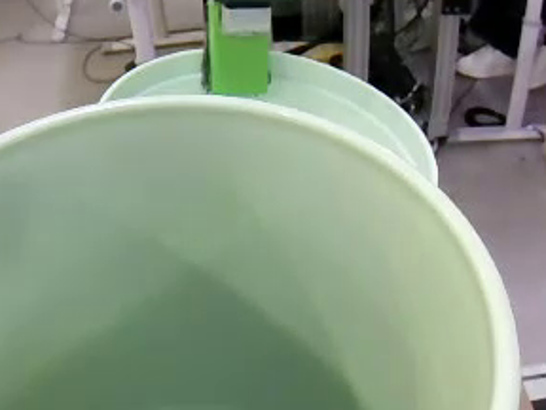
> Is the camera closer to pixel [338, 181] than to pixel [230, 382]? Return a boolean.
true
> Judging from the image, how far is pixel [467, 167] from pixel [338, 48]? [centimetres] Just the number.
55.6
> which one closer to camera, pixel [438, 213] or pixel [467, 167]?
pixel [438, 213]
> Which one's nearer, pixel [338, 48] or pixel [243, 238]?
pixel [243, 238]
> Is pixel [499, 209] in excess of 100 cm from the lens? Return a boolean.
true
> Give an estimate of the distance between pixel [243, 238] and pixel [499, 209]. [centimetres] Just the number.
202.2
> How much distance lies between pixel [438, 213] and pixel [338, 181], point to point? [centimetres] Just the number.
2.1
